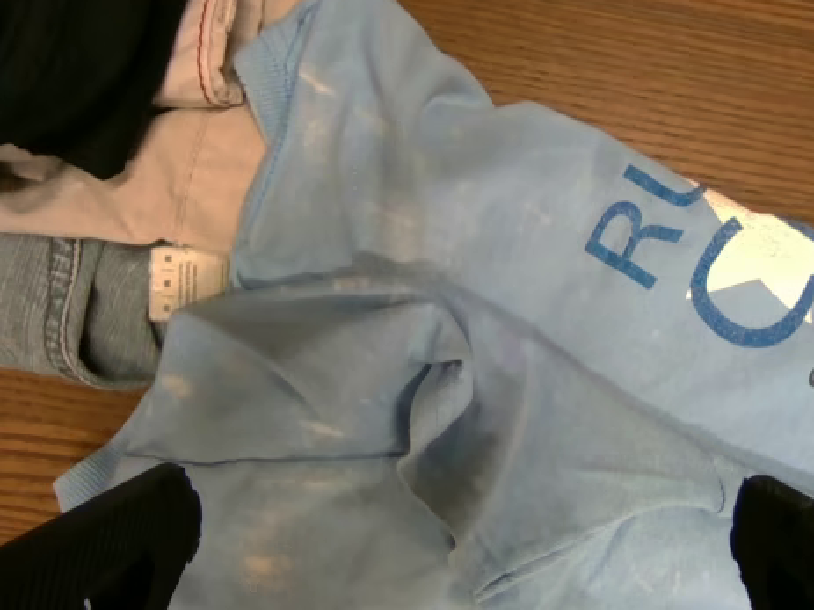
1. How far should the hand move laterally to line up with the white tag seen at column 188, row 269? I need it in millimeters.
95 millimeters to the left
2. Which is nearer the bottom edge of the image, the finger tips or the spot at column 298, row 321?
the finger tips
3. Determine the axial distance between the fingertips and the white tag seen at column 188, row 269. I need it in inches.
4.3 inches
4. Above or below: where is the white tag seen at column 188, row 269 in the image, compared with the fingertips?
above
